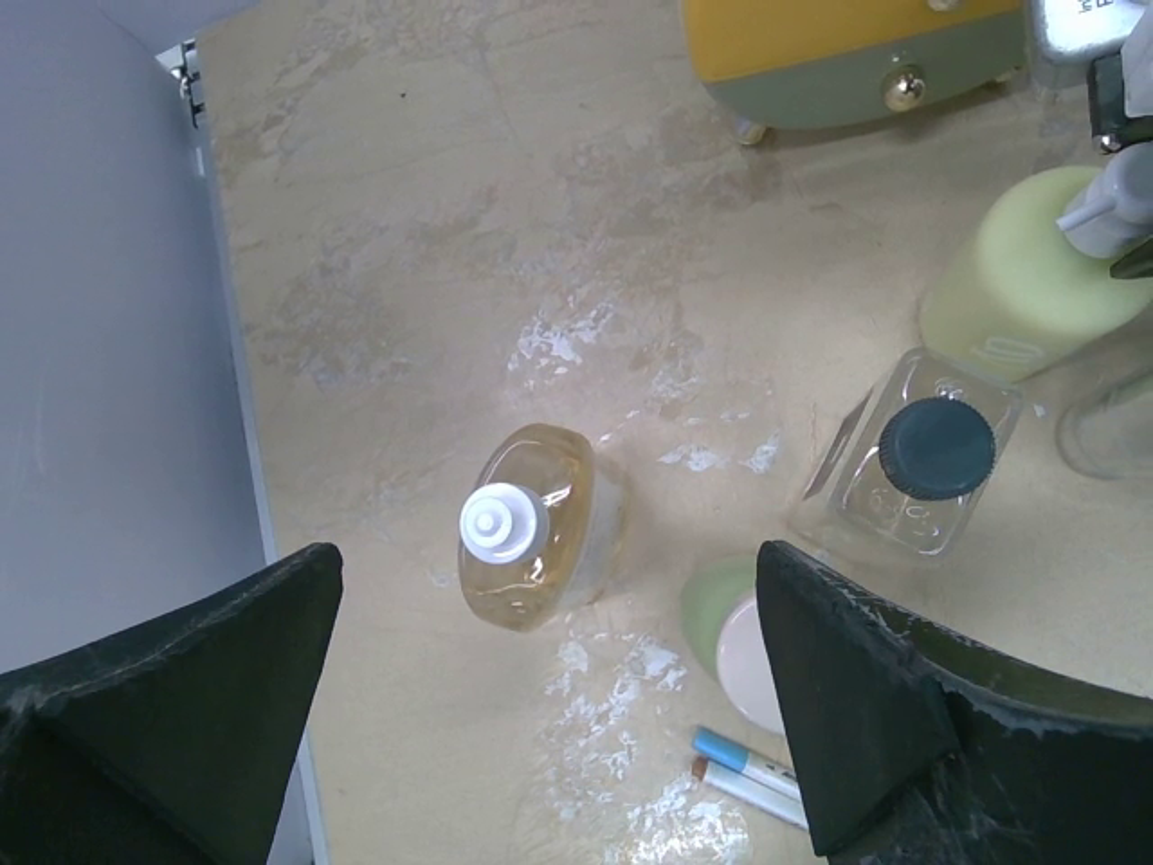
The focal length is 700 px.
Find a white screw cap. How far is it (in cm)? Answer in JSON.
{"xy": [501, 514], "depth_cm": 25.0}
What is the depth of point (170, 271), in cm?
50.6
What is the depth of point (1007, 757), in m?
0.062
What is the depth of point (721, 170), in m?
0.455
